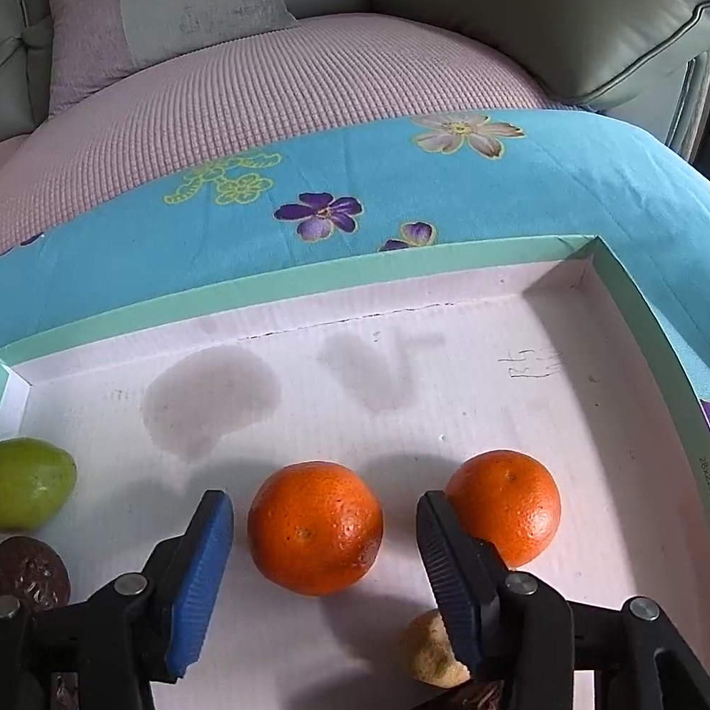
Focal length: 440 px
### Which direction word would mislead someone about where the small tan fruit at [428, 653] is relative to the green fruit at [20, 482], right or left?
left

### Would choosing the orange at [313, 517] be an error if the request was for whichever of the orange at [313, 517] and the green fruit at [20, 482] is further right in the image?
no

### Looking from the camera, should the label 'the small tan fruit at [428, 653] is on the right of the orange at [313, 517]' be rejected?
no

